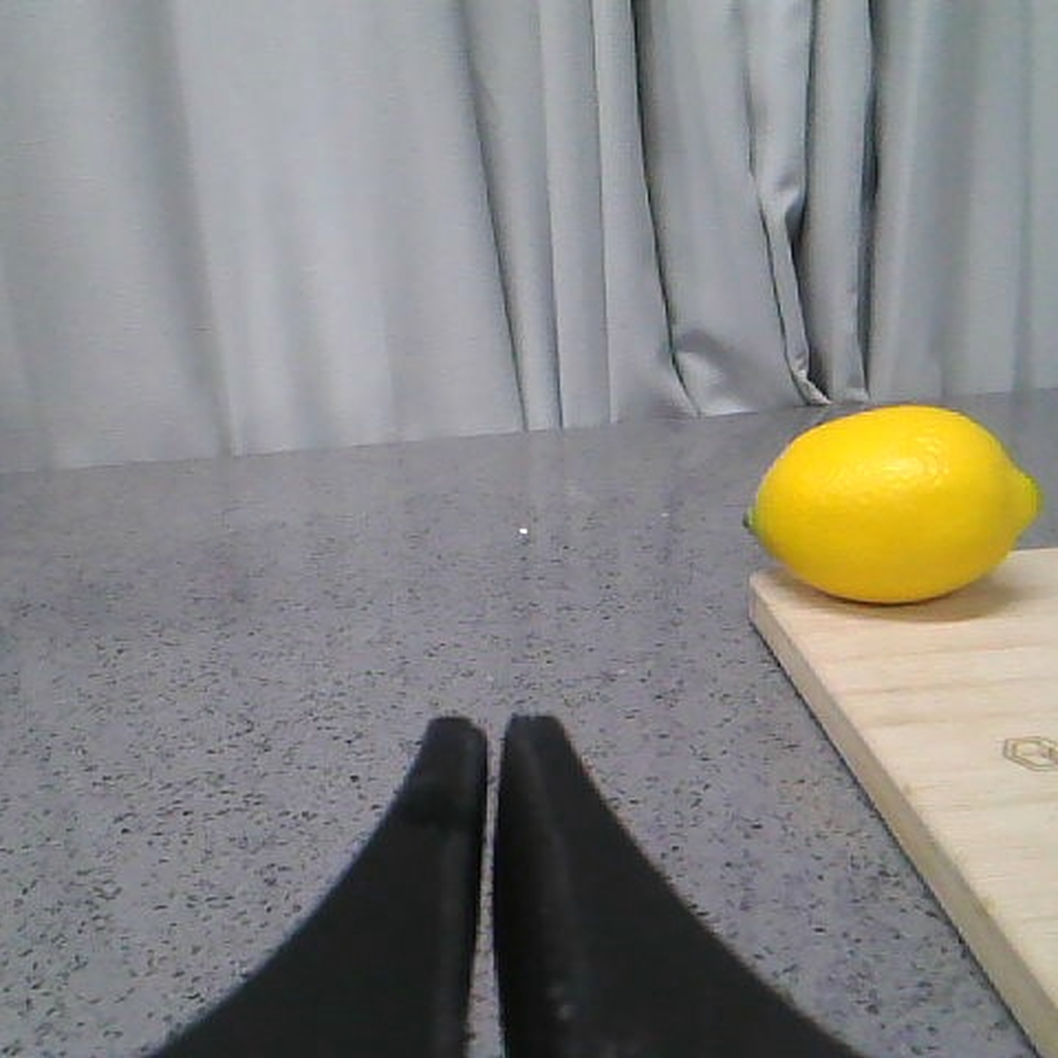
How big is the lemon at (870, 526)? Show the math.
True span ≈ 7.5 cm
Endpoints: (812, 584), (976, 421)
Apparent span = √((976 - 812)² + (584 - 421)²) = 231 px
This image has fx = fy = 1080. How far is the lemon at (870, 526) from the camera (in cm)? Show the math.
Depth = focal length · true span / apparent span = 1080 · 7.5 / 231 = 35.1 cm
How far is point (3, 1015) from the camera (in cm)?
24.6
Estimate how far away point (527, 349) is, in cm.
71.9
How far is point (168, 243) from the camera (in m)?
0.682
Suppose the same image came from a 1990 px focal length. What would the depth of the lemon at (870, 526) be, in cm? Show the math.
Depth = focal length · true span / apparent span = 1990 · 7.5 / 231 = 64.6 cm
